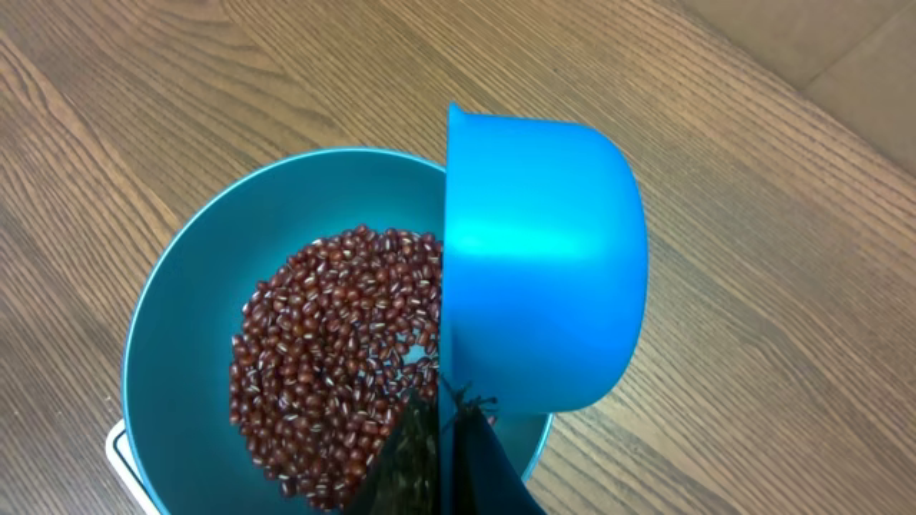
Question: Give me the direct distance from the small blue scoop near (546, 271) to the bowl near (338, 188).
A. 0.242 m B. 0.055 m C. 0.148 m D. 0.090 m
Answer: C. 0.148 m

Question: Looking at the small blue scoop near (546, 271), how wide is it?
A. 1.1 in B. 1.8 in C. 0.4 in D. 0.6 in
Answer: B. 1.8 in

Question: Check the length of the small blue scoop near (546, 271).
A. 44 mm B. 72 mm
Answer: B. 72 mm

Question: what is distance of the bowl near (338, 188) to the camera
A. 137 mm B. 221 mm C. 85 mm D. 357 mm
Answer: B. 221 mm

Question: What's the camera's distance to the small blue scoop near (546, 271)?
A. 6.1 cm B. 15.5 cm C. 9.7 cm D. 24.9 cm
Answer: C. 9.7 cm

